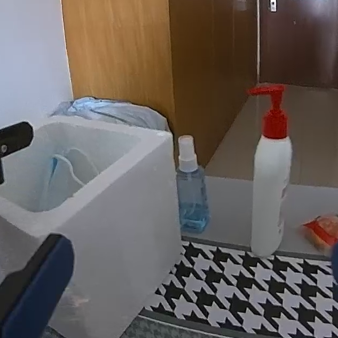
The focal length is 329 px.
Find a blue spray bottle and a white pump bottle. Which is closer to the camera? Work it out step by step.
Blue spray bottle: at (192, 193), depth ≈ 40.8 cm
White pump bottle: at (271, 188), depth ≈ 33.4 cm
Depths: 33.4 < 40.8
Closer to the camera: white pump bottle
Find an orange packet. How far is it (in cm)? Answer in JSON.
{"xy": [335, 229], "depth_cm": 37.5}
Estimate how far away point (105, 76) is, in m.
1.538
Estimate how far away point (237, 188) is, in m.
0.512
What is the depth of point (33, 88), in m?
1.355
